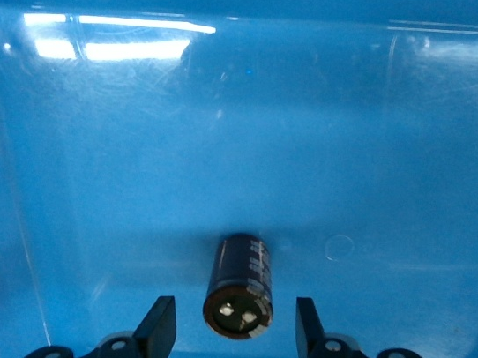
The blue tray located at <104, 157> sits, compared with the capacitor, to the left in the photo.
The capacitor is the target; the vertical direction the blue tray located at <104, 157> needs to travel in the image is down.
